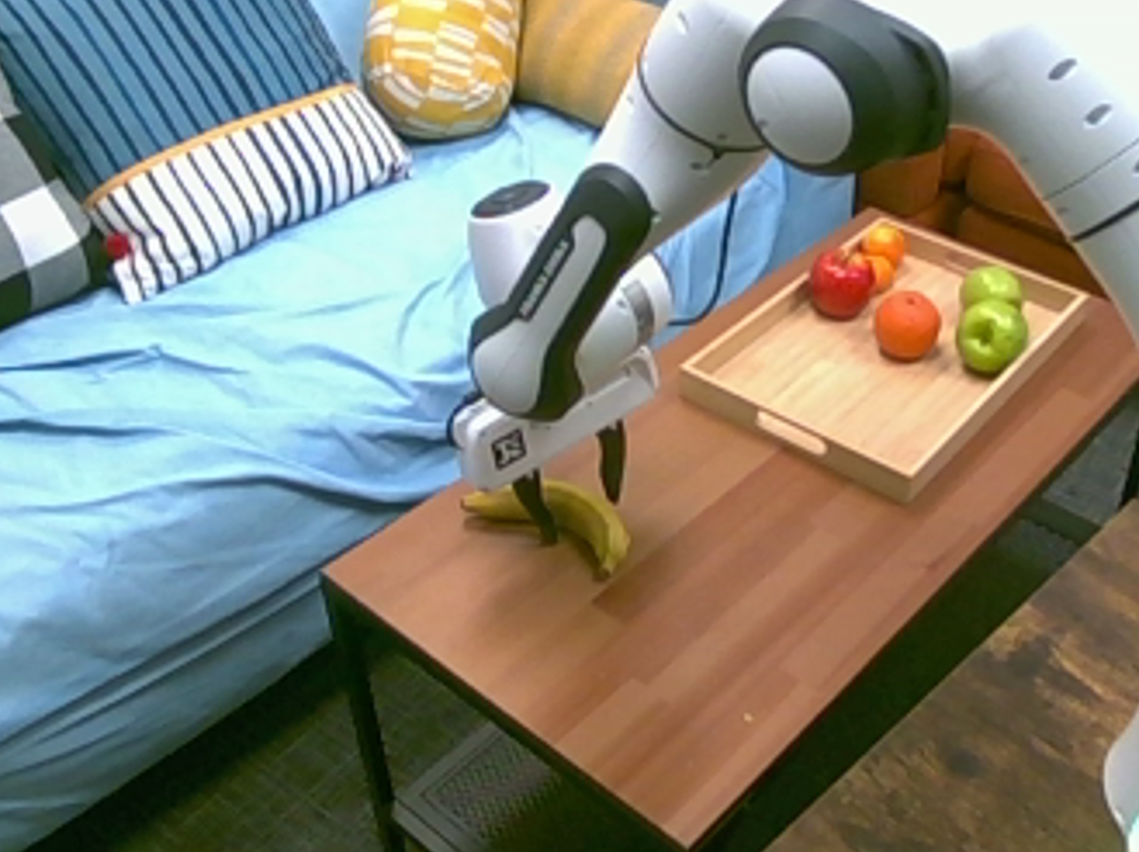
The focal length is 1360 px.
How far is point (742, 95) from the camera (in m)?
0.85
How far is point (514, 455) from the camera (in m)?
1.19
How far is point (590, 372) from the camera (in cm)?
102.8
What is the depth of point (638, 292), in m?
1.07
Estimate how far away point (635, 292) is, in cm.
106.6
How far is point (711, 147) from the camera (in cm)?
88.8
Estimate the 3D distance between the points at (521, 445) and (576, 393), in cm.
19.6
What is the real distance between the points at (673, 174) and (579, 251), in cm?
8.9
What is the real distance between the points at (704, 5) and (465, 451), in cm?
49.8
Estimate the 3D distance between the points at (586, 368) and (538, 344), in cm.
4.6
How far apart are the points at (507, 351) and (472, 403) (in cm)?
16.7
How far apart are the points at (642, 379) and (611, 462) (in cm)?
8.9
